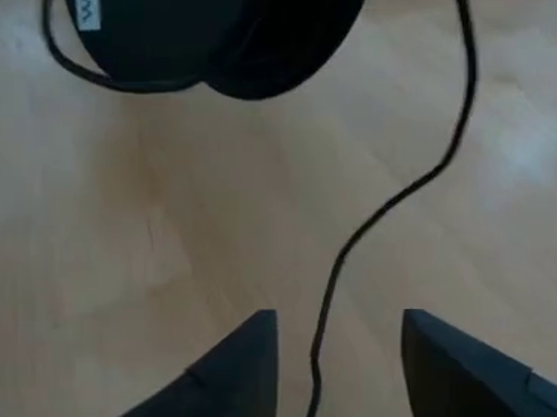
<question>Lateral shift needed to align the end effector with the small black spool at (240, 32)?</question>
<answer>left by 2.1 centimeters</answer>
<question>Lateral shift needed to align the end effector with the white label at (84, 15)?</question>
<answer>left by 5.5 centimeters</answer>
<question>how far till the fingertips are even with the white label at (84, 15)</question>
<answer>1.6 centimeters</answer>
<question>By how much should the gripper move forward to bring its tips level with the small black spool at (240, 32)?</question>
<answer>0.5 centimeters</answer>
<question>Should the arm shift up or down, in the image from its camera, to be aimed at the small black spool at (240, 32)?</question>
<answer>up</answer>
